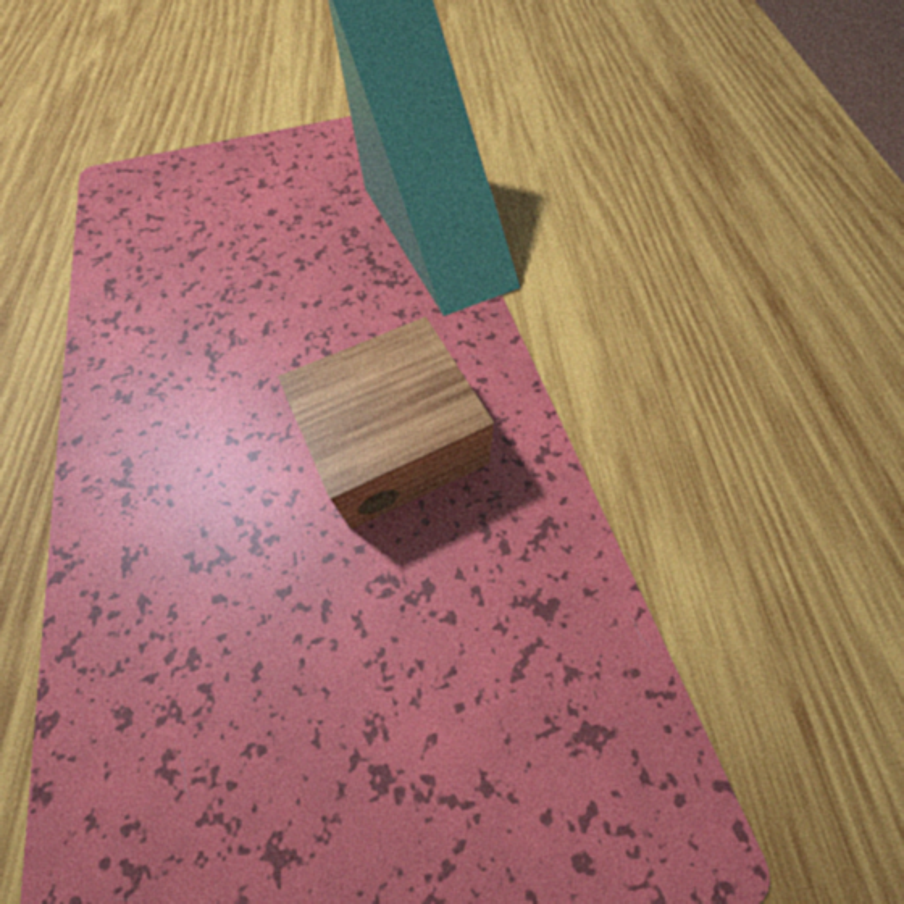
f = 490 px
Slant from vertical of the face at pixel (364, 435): 90 deg
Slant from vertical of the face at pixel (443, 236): 49 deg
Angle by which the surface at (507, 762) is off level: 0 deg
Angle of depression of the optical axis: 63 deg
